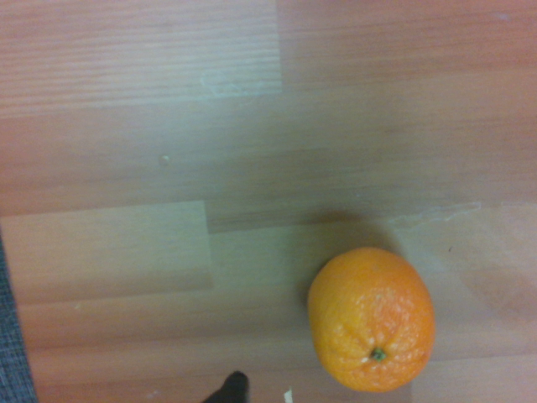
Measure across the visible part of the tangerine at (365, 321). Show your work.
Real size ≈ 4.5 cm
Opposite edges: (312, 332), (432, 308)
Size in pixels = √((432 - 312)² + (332 - 308)²) = 122 px
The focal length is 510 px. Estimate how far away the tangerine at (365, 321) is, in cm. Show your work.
Distance from the camera = focal length · real size / size in pixels = 510 · 4.5 / 122 = 18.8 cm
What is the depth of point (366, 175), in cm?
20.6
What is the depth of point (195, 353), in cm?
22.4
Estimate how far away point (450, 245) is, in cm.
21.1
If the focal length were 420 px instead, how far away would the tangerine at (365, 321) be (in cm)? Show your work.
Distance from the camera = focal length · real size / size in pixels = 420 · 4.5 / 122 = 15.5 cm
